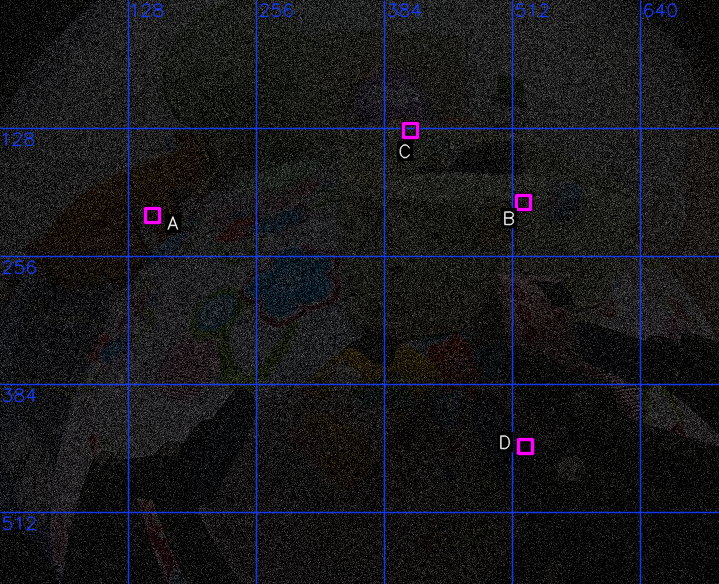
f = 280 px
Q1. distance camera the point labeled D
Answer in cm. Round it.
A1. Approx. 6 cm

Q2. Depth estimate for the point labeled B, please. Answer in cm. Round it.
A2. Approx. 9 cm

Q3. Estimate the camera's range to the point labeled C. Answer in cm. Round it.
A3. Approx. 19 cm

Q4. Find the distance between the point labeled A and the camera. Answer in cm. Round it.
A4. Approx. 51 cm

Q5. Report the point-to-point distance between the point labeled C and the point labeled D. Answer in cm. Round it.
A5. Approx. 23 cm

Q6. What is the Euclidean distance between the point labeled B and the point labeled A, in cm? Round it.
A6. Approx. 75 cm

